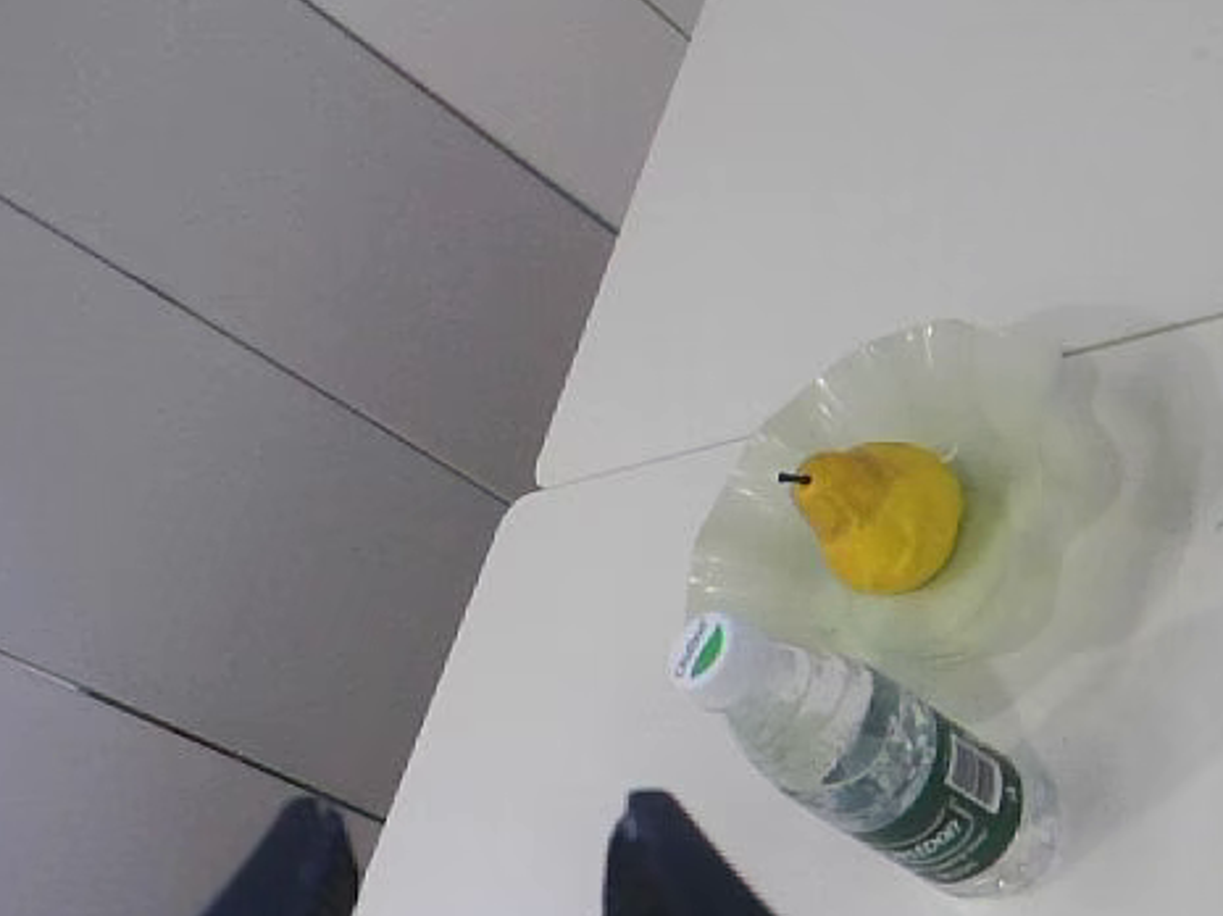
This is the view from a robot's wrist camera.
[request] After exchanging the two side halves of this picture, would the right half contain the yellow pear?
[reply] no
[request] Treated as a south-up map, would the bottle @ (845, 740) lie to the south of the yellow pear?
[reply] no
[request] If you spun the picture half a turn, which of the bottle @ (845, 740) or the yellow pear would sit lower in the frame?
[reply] the yellow pear
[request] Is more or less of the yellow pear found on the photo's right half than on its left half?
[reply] more
